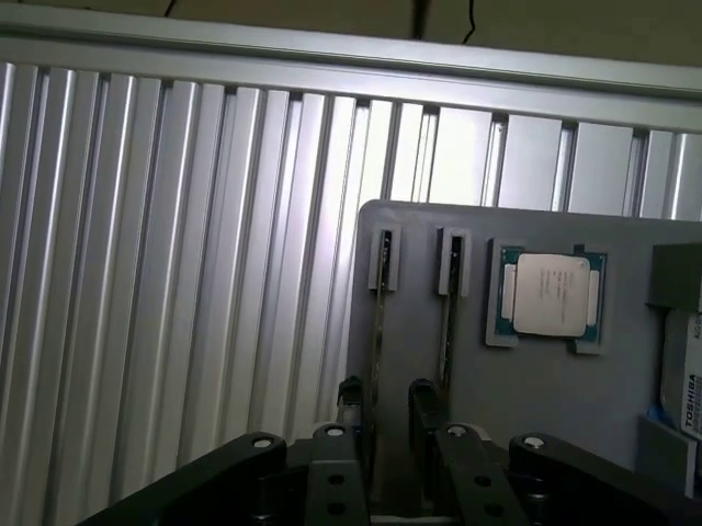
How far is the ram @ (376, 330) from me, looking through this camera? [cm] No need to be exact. 23
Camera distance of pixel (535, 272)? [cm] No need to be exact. 22
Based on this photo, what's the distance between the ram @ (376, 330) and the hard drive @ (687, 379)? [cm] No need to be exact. 15
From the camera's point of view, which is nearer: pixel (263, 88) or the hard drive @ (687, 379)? hard drive @ (687, 379)
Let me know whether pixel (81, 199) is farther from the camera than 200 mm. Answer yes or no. Yes.
